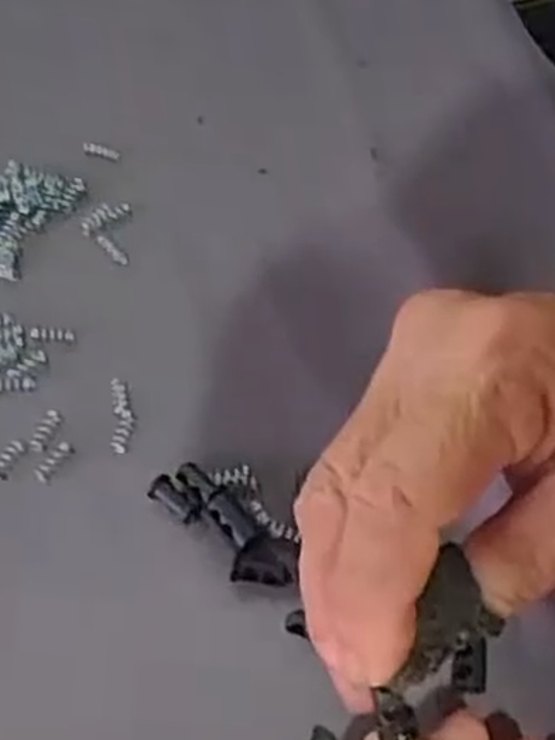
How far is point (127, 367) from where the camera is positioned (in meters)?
0.346

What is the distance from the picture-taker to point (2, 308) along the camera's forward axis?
1.190ft

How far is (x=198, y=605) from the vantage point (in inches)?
12.09

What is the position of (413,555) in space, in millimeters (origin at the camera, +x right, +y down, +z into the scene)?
(27, 37, 202)

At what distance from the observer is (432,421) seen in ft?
0.668

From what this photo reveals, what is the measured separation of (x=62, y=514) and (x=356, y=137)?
0.603 ft

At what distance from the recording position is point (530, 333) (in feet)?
0.667

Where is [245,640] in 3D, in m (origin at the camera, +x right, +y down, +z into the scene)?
(-0.008, 0.078, 0.299)

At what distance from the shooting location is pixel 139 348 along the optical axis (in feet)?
1.148

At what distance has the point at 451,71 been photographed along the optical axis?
431mm

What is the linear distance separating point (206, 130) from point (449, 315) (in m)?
0.219

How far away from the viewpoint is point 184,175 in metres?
0.394

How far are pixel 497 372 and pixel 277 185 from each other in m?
0.202

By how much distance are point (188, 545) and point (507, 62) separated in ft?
0.841

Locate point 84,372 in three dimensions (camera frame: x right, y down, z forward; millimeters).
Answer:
(-62, 1, 347)

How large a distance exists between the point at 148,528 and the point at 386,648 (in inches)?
4.76

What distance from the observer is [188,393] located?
0.340 m
